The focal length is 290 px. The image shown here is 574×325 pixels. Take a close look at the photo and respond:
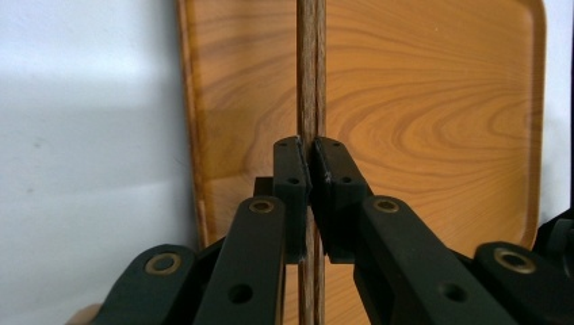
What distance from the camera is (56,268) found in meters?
0.088

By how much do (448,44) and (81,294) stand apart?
0.252 metres

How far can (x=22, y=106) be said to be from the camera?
82mm

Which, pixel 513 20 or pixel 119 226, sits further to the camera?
pixel 513 20

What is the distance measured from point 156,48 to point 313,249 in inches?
3.47

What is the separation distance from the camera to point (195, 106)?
0.107 meters

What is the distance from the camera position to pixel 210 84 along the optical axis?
0.110 metres

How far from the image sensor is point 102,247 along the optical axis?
9.6 centimetres

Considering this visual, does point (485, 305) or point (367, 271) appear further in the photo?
point (367, 271)

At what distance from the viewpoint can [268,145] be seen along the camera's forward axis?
12.8 centimetres

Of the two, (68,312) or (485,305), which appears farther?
(68,312)

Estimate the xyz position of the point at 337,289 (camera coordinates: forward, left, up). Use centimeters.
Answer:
(15.9, -2.7, -6.8)

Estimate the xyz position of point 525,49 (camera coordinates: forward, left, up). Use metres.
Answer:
(0.307, -0.252, 0.120)

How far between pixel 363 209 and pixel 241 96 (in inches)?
2.75

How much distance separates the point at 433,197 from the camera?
0.697 ft

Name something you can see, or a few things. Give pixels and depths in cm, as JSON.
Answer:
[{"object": "chopstick", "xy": [312, 75], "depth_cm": 9.6}]

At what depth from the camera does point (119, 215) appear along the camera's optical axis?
0.098 meters

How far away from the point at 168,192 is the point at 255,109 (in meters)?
0.047
